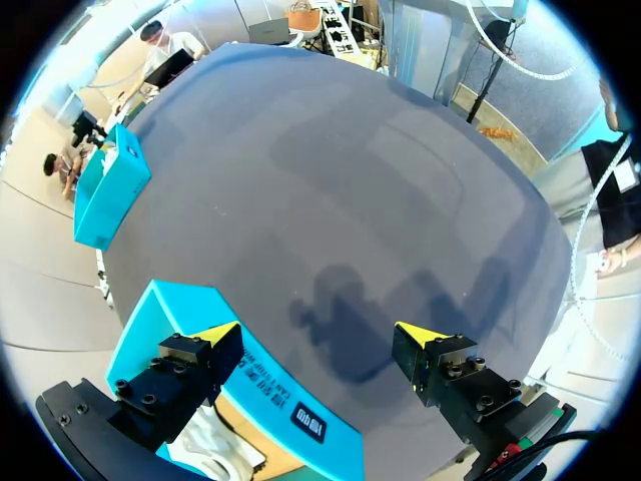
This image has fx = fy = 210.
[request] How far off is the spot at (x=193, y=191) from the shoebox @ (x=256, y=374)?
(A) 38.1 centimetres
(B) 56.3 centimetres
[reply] A
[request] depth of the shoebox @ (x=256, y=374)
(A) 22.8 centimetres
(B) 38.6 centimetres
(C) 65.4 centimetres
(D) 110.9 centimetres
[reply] A
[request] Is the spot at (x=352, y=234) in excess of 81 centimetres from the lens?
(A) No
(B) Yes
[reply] A
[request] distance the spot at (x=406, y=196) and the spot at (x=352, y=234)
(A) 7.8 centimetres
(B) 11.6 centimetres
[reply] B
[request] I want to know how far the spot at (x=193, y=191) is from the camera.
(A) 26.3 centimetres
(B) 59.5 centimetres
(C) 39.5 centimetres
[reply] C
